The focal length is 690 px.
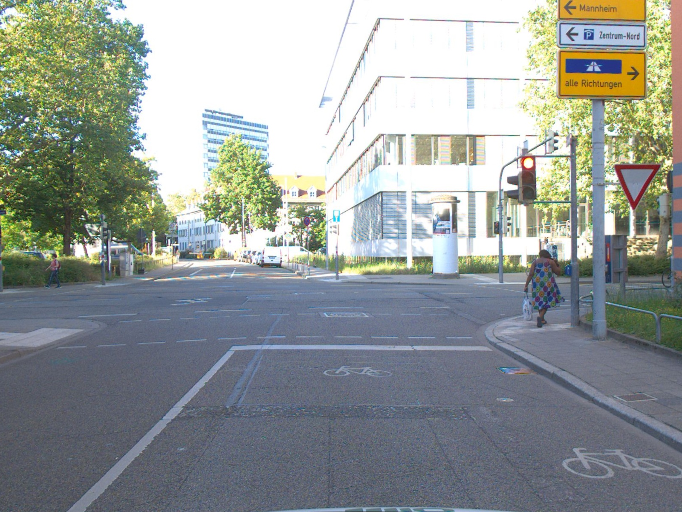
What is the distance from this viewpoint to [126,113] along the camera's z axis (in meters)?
36.9

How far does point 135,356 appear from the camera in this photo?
433 inches

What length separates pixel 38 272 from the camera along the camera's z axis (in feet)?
114

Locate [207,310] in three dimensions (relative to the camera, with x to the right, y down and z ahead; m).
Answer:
(-3.51, 1.37, 18.30)

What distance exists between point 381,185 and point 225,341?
116ft

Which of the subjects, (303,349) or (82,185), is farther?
(82,185)

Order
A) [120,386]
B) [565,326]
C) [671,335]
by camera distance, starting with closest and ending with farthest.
[120,386], [671,335], [565,326]

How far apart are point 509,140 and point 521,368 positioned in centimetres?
4065

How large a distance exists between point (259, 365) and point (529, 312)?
6721mm

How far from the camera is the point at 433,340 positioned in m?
12.2

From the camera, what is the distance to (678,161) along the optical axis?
16.9 metres

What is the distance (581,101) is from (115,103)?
25105mm

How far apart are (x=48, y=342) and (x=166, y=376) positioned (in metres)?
5.40

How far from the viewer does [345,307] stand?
1858 cm

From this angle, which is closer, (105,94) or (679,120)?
(679,120)

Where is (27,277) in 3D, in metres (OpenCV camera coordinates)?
(-15.22, 0.98, 34.00)

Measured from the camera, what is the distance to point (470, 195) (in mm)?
47624

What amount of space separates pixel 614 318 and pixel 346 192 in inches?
2372

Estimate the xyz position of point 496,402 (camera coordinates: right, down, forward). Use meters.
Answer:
(1.67, 1.49, 7.32)

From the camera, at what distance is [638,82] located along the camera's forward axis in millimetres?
11042

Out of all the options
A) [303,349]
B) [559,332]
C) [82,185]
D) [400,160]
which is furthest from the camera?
[400,160]

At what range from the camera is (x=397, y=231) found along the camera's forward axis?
4714 cm
